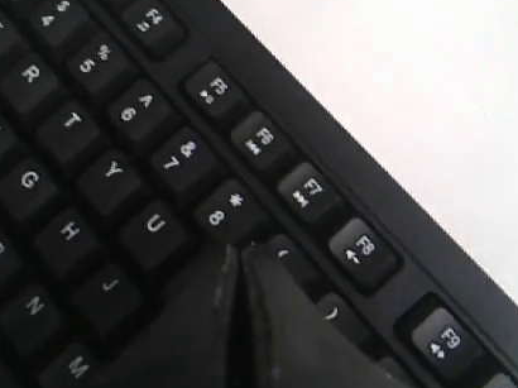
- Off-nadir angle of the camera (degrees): 10 deg
